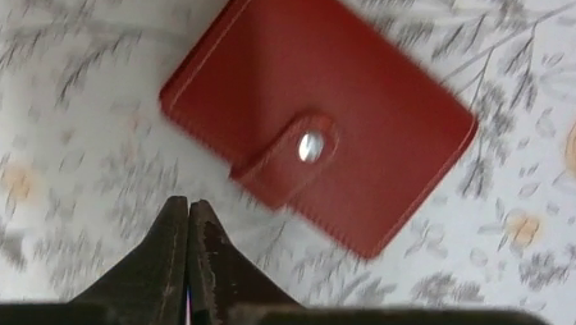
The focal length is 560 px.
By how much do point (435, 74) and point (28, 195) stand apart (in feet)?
0.573

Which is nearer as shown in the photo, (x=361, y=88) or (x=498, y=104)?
(x=361, y=88)

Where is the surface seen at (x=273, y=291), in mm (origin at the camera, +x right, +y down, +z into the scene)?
(-3, 20, 88)

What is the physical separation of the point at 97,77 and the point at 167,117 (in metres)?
0.034

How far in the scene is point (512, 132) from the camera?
254 millimetres

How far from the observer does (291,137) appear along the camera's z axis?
20.8cm

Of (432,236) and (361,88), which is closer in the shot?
(361,88)

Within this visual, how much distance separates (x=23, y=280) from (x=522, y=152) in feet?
0.723

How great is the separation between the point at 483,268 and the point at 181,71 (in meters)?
0.163

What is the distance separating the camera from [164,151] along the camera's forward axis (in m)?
0.221

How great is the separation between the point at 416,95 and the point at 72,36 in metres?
0.134

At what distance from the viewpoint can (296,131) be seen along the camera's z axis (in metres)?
0.207

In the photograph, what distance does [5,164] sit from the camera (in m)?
0.207

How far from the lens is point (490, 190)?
258 millimetres

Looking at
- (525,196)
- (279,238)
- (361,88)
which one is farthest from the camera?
(525,196)

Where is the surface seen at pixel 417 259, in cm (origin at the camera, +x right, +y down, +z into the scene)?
(5.6, 4.2, 25.8)

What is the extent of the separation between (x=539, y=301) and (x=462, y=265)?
1.69 inches

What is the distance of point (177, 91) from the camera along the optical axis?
199 millimetres

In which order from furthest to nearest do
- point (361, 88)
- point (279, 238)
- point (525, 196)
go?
point (525, 196) > point (279, 238) > point (361, 88)

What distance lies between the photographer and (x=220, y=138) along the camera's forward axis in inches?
8.08

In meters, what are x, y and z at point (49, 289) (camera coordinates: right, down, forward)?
(-0.101, 0.054, 0.223)

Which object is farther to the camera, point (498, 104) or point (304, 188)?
point (498, 104)

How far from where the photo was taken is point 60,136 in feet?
0.689
